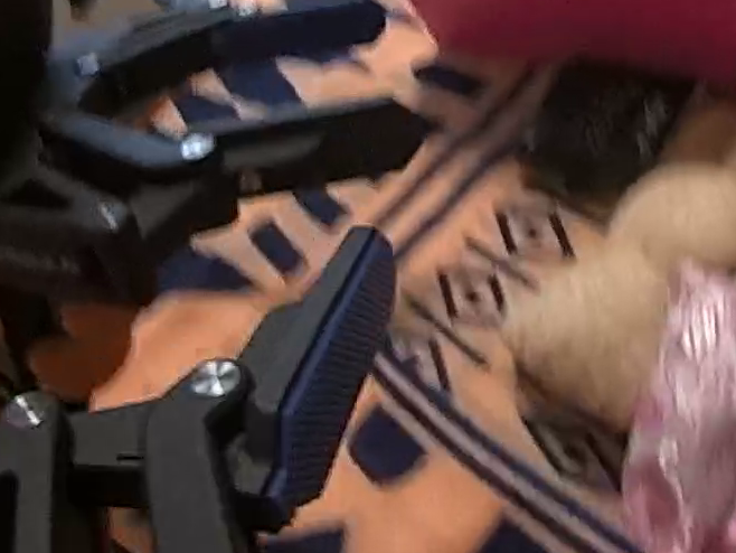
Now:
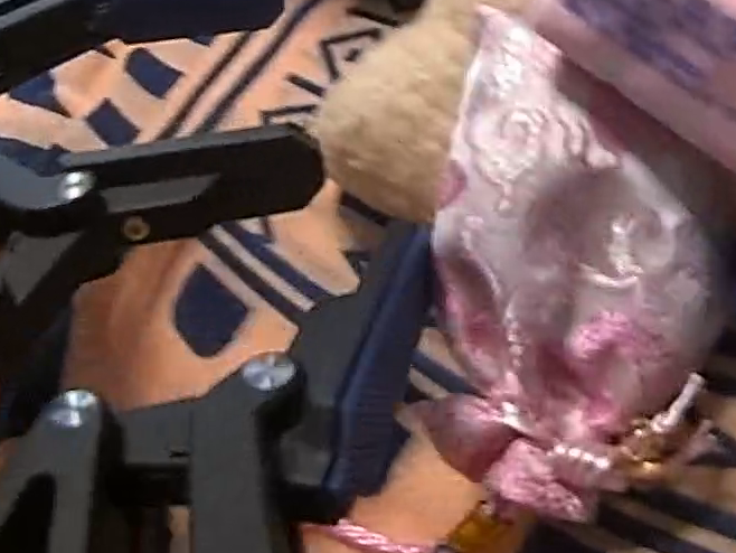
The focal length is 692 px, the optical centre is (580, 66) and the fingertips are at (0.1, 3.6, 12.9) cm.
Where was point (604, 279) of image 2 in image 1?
out of view
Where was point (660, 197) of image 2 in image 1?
out of view
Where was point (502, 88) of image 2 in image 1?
[699, 348]
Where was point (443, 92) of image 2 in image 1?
[639, 323]
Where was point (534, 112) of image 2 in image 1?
[723, 367]
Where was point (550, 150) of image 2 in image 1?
[733, 397]
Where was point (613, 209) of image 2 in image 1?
out of view
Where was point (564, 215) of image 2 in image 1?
out of view
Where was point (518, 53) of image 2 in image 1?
[718, 311]
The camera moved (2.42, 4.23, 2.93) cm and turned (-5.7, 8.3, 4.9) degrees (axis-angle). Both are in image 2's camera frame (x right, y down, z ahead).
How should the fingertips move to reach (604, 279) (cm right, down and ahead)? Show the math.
Same point in image 1: out of view, so can't triangulate
Estimated depth ≈ 11.0 cm
Right of the camera = (x − centre x) × depth ÷ focal length = (604 − 580) × 11.0 ÷ 692 = 0.4 cm
Down from the camera = (y − centre y) × depth ÷ focal length = (279 − 66) × 11.0 ÷ 692 = 3.4 cm
From the fingertips = (right, down, depth) − fingertips = (0.4, 3.4, 11.0) − (0.1, 3.6, 12.9) = (0.3, -0.2, -1.9) cm
Is that point where the fingertips would close? yes
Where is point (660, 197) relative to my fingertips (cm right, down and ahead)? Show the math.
Same point in image 1: out of view, so can't triangulate
Estimated depth ≈ 11.3 cm
Right of the camera = (x − centre x) × depth ÷ focal length = (660 − 580) × 11.3 ÷ 692 = 1.3 cm
Down from the camera = (y − centre y) × depth ÷ focal length = (197 − 66) × 11.3 ÷ 692 = 2.1 cm
From the fingertips = (right, down, depth) − fingertips = (1.3, 2.1, 11.3) − (0.1, 3.6, 12.9) = (1.2, -1.5, -1.6) cm
Is that point where the fingertips would close? no
